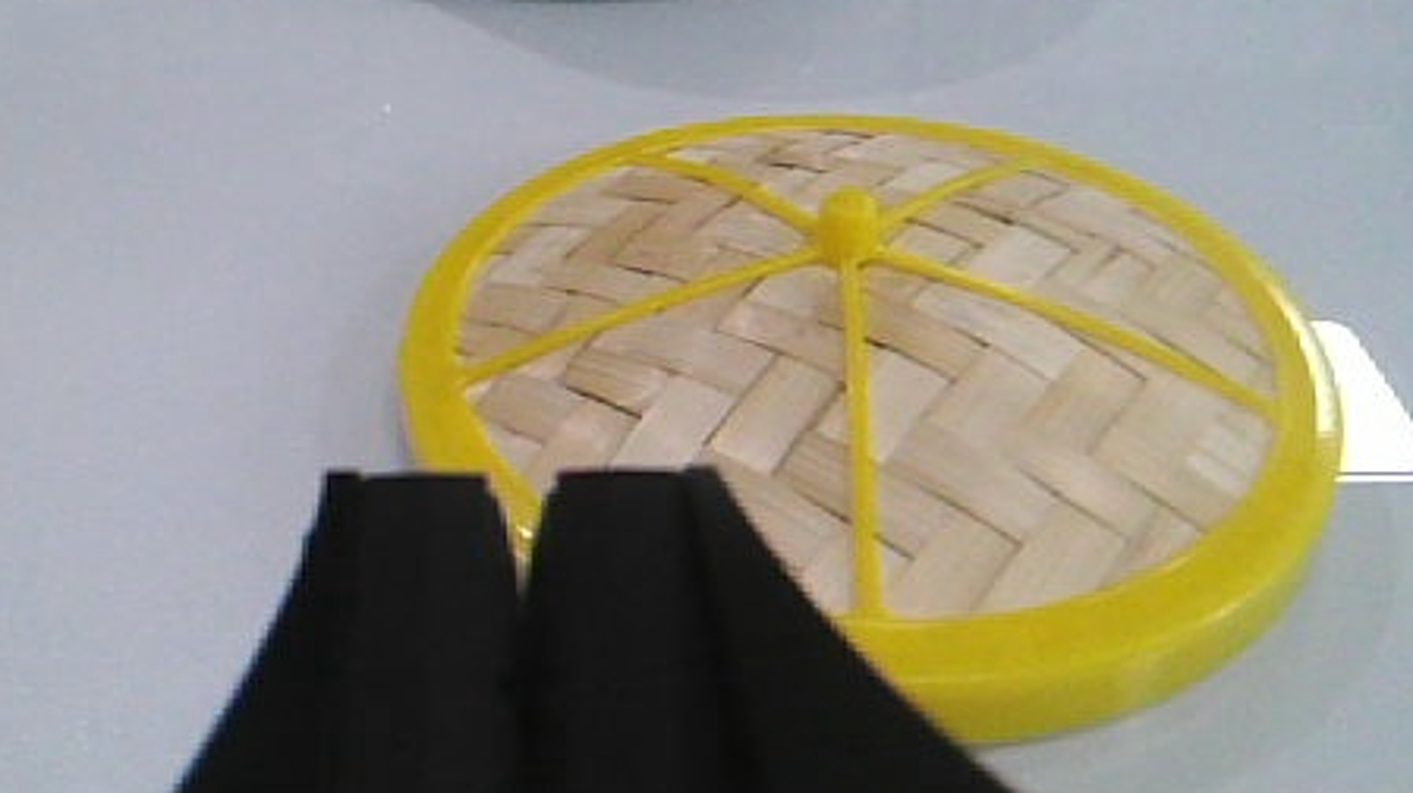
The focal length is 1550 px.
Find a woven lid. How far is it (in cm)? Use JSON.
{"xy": [1002, 394], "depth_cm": 33.7}
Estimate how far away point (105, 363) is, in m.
0.41
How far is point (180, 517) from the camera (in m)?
0.36
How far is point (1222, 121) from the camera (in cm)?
49.6
